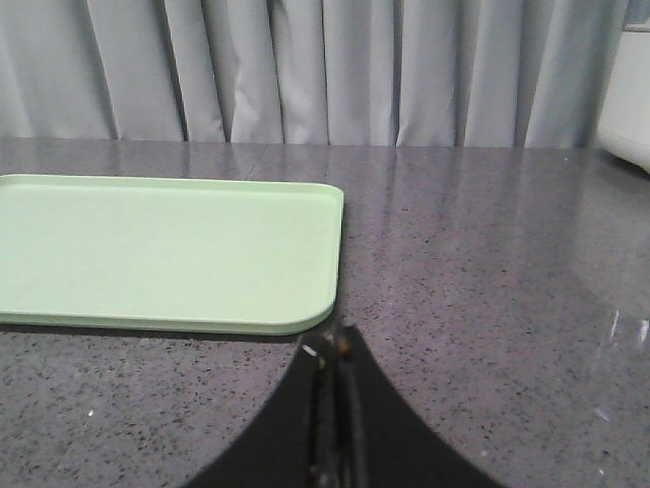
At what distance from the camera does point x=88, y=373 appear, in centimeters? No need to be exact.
26 centimeters.
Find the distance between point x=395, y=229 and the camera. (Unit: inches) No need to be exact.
17 inches.
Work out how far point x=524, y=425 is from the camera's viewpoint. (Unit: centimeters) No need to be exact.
23 centimeters.
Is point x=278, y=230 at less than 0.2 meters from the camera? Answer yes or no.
No.
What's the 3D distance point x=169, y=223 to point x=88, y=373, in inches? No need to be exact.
8 inches.
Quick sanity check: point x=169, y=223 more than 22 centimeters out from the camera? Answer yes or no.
Yes.
